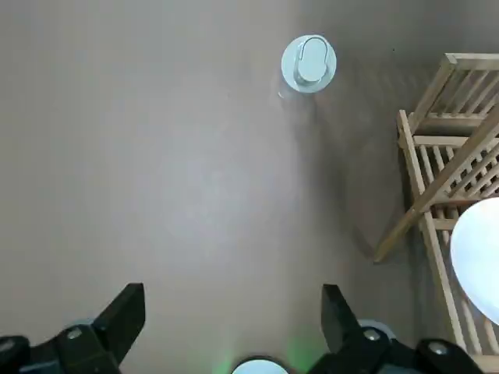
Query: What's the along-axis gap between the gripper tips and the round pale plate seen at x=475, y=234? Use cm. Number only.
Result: 26.9
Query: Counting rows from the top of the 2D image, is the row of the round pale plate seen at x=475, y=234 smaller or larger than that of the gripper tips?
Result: smaller
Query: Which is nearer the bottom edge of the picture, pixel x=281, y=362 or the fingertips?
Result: pixel x=281, y=362
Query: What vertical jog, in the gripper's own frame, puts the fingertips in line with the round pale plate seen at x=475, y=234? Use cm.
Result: down 4.3
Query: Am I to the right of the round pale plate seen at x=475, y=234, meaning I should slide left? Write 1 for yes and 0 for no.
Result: 0
